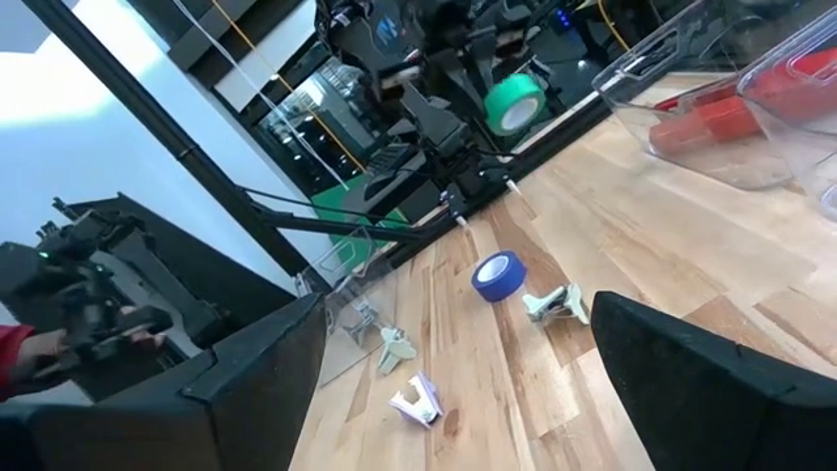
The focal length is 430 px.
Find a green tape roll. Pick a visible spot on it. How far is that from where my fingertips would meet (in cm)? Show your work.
Where the fingertips would meet: at (469, 308), depth ≈ 10.9 cm
Green tape roll: at (515, 98), depth ≈ 40.7 cm
Forward = object depth − fingertip depth = 40.7 − 10.9 = 29.8 cm
Right of the fingertips ≈ 7.4 cm
Down from the fingertips ≈ -14.9 cm
Straight-line distance = √(forward² + right² + down²) = √(29.8² + 7.4² + (-14.9)²) = 34.1 cm
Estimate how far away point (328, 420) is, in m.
0.52
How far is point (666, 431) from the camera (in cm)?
8.1
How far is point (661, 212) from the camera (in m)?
0.42
